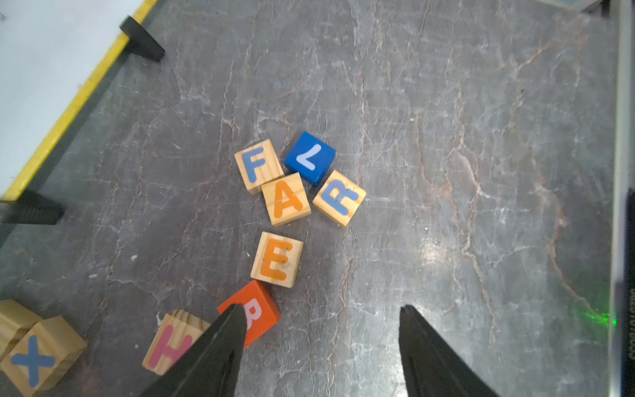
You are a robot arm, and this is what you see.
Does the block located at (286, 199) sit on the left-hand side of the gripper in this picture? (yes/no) Yes
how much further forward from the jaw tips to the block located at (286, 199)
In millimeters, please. 81 mm
